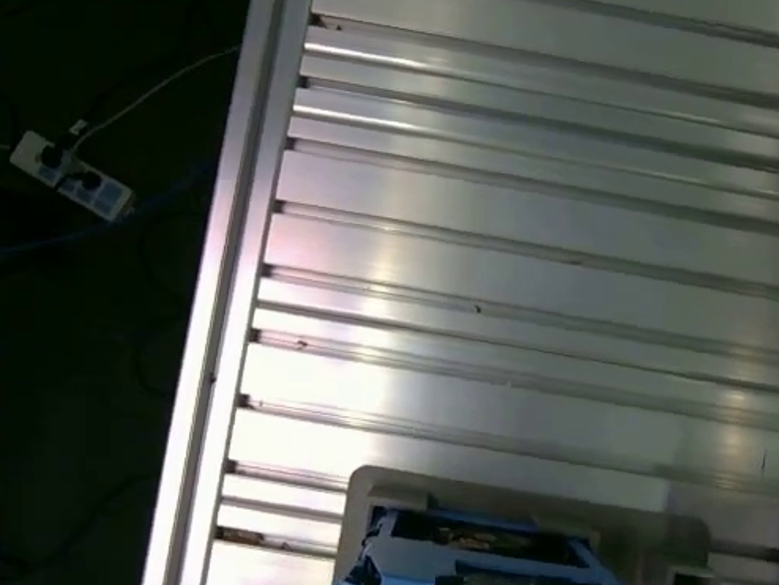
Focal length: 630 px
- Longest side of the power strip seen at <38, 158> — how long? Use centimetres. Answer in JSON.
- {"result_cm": 24.3}
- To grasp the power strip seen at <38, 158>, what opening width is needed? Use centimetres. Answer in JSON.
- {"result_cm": 7.2}
